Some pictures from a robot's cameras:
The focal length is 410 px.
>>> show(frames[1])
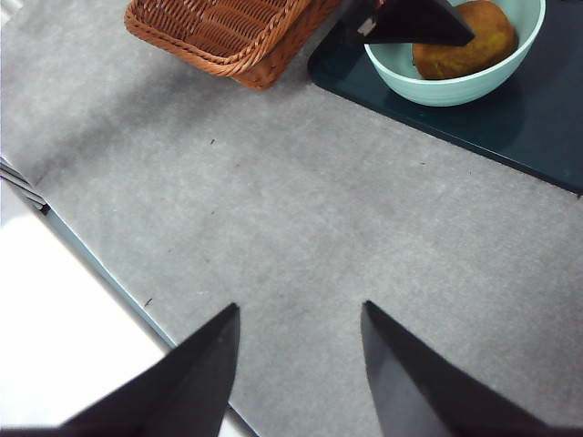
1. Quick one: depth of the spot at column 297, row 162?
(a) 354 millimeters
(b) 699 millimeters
(a) 354 millimeters
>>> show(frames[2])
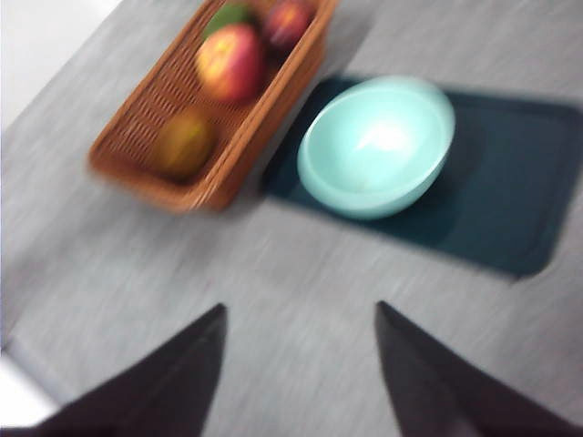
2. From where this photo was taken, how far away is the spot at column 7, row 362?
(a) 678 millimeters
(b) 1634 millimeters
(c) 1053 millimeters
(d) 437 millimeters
(d) 437 millimeters
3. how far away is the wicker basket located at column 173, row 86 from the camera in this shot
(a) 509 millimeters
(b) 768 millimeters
(a) 509 millimeters
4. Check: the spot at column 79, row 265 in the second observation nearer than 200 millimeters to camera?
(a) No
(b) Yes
(a) No
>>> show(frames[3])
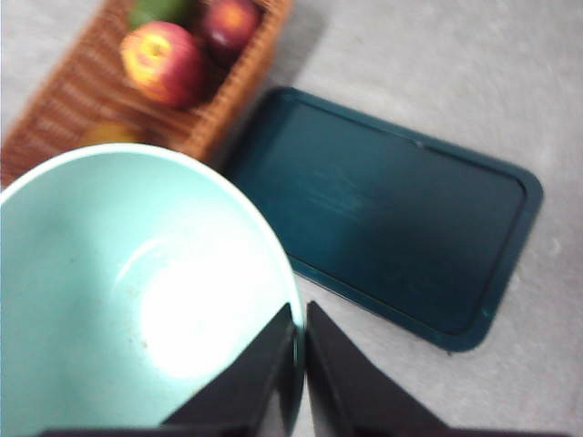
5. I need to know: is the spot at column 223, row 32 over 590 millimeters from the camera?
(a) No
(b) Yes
(a) No
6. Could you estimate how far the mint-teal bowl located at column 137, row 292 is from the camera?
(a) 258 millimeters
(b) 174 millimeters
(b) 174 millimeters
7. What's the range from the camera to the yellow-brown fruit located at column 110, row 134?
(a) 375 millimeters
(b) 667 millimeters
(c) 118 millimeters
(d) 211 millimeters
(a) 375 millimeters
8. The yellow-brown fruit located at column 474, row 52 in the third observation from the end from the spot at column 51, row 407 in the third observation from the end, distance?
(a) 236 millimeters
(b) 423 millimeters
(b) 423 millimeters
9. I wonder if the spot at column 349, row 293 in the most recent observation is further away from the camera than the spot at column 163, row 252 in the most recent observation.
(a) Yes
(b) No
(a) Yes
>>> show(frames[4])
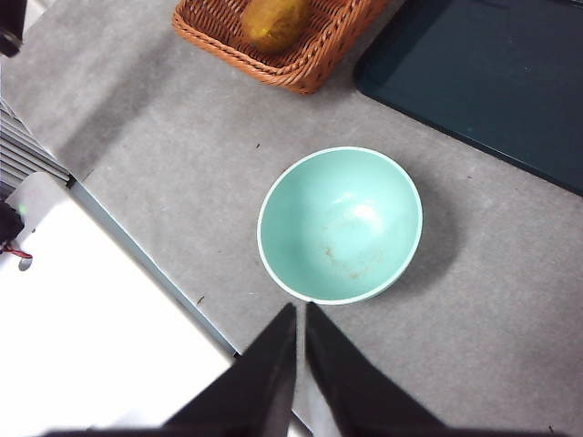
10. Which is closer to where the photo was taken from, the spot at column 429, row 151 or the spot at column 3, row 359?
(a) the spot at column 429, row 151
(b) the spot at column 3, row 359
(a) the spot at column 429, row 151
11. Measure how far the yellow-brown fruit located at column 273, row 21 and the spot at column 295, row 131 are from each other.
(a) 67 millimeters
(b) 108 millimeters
(b) 108 millimeters
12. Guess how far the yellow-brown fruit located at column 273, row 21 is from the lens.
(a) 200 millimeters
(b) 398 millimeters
(b) 398 millimeters
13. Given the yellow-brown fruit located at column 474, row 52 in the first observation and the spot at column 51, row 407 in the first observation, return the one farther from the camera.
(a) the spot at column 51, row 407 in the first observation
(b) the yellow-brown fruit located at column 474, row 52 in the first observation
(a) the spot at column 51, row 407 in the first observation
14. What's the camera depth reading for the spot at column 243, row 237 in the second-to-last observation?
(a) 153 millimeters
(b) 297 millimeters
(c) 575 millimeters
(a) 153 millimeters
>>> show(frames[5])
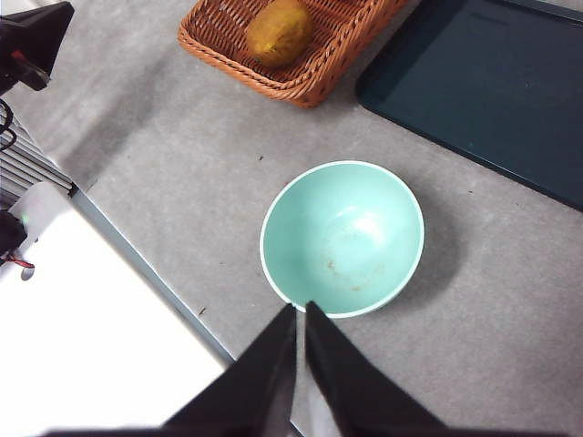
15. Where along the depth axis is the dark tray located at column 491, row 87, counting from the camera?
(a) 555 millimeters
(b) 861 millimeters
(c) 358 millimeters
(c) 358 millimeters
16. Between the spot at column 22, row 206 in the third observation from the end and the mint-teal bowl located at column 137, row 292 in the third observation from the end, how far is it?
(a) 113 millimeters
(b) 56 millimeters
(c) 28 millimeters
(b) 56 millimeters
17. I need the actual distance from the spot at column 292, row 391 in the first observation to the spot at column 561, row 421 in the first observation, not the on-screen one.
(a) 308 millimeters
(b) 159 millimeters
(b) 159 millimeters
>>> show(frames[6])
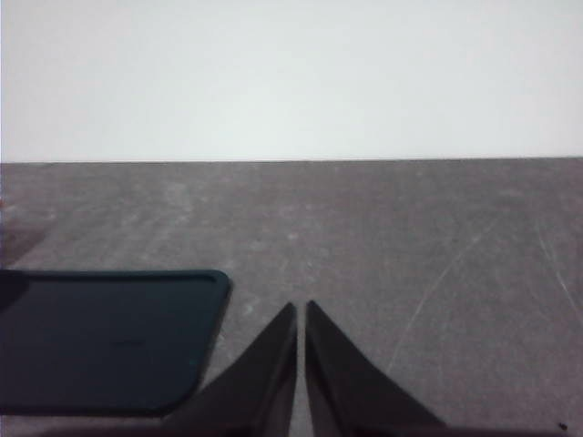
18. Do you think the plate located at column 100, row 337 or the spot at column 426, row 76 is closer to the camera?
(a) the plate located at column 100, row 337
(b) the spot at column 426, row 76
(a) the plate located at column 100, row 337
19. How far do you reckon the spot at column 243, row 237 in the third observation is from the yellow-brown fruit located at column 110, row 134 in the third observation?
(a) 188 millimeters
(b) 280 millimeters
(b) 280 millimeters
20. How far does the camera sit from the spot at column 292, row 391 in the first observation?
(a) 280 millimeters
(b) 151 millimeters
(a) 280 millimeters
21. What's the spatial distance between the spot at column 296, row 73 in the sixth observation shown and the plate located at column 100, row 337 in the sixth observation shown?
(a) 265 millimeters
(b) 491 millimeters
(b) 491 millimeters
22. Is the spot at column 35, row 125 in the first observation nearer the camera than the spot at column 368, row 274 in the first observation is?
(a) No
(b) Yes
(a) No
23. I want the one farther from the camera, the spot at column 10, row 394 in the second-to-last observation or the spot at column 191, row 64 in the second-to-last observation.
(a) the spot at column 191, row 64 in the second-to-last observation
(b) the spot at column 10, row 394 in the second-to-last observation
(a) the spot at column 191, row 64 in the second-to-last observation
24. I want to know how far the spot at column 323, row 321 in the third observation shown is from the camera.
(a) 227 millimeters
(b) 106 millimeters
(b) 106 millimeters
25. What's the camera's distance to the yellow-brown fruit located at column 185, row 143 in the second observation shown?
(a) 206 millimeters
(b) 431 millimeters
(b) 431 millimeters
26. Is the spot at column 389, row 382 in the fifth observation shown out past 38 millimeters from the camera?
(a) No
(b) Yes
(b) Yes
